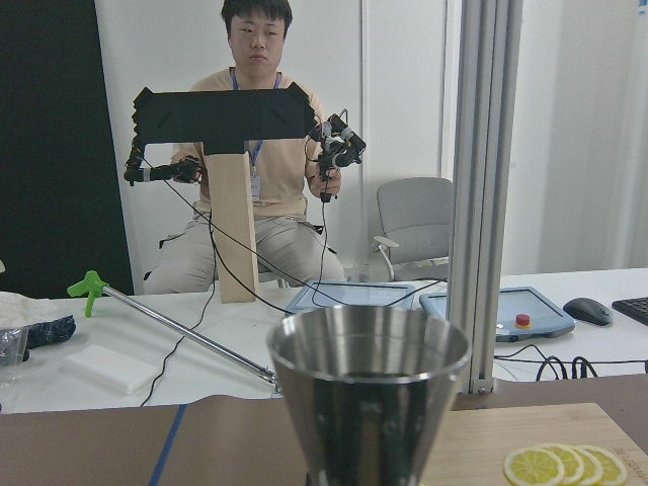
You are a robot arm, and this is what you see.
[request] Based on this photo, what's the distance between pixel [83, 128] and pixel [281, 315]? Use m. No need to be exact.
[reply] The distance is about 1.66 m.
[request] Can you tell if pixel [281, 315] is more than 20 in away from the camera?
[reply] Yep
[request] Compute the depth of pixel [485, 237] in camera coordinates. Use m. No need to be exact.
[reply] I'd estimate 0.58 m.
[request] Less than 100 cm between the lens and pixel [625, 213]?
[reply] Nope
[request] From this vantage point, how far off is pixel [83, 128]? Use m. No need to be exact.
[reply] Pixel [83, 128] sits about 2.24 m away.
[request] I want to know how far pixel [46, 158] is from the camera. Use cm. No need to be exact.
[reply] I'd estimate 225 cm.
